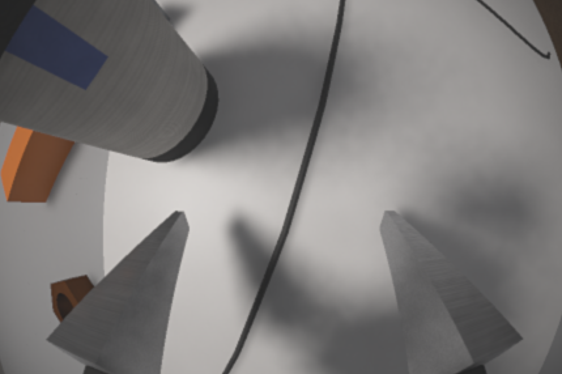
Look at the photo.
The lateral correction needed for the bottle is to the left.
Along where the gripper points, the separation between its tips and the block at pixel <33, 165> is 28 millimeters.
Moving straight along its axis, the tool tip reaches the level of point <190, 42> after 80 millimeters.
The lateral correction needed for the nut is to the left.
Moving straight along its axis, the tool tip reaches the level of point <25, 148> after 23 millimeters.
